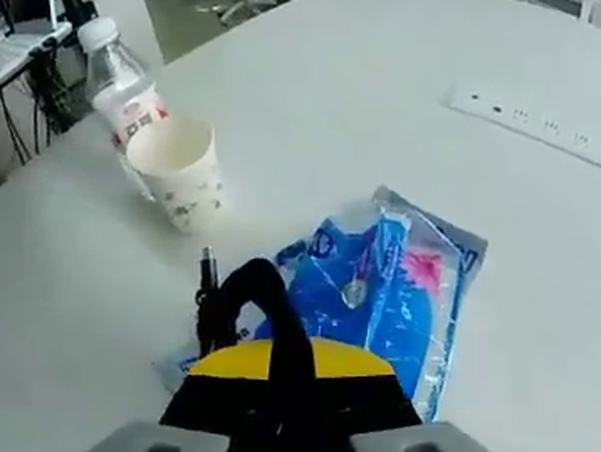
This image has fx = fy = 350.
* **z offset point 316,47 from the blue packet near 380,288:** 0.30 meters.
* **point 175,204-point 343,199 closer to camera:** Point 175,204.
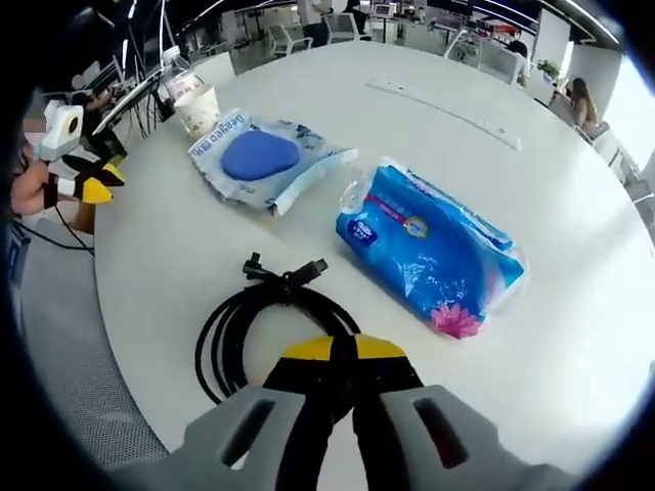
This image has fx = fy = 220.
* **z offset point 226,259 from point 269,331:** 0.03 meters.
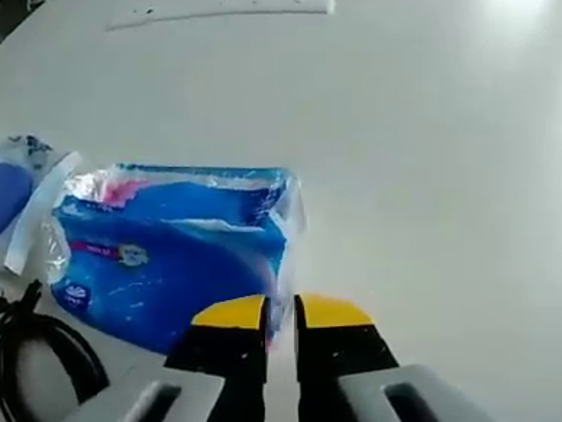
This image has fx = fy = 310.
* **z offset point 422,166 from the tissue pack near 175,247:** 0.05 meters.
